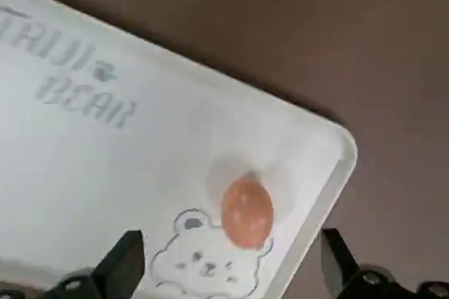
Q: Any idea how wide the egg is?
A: 0.044 m
